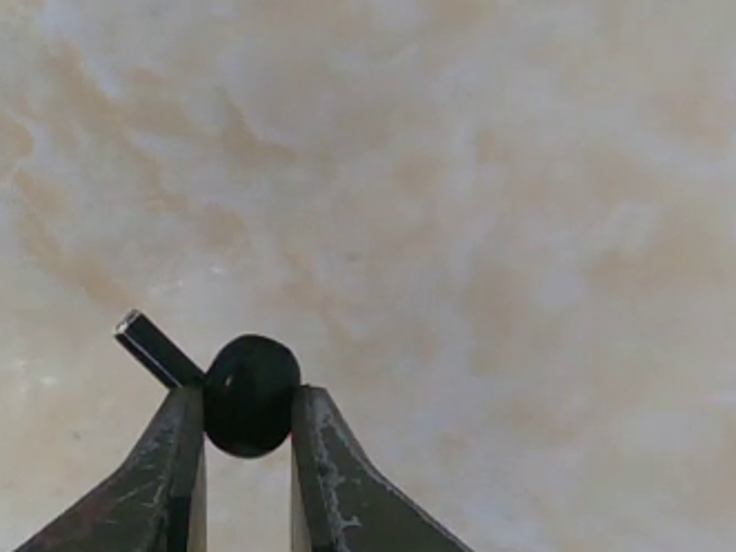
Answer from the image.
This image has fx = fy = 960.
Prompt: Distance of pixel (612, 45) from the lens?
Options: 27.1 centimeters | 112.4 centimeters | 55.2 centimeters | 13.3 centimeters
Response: 27.1 centimeters

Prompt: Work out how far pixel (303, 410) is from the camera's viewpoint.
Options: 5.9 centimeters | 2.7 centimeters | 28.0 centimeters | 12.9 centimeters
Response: 12.9 centimeters

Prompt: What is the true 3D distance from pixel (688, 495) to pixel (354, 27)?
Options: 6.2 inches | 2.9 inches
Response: 6.2 inches

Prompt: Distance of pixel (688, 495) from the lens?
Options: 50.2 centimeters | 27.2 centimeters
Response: 27.2 centimeters

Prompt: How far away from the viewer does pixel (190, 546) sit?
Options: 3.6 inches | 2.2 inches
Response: 3.6 inches

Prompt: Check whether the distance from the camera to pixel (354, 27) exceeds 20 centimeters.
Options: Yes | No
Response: Yes

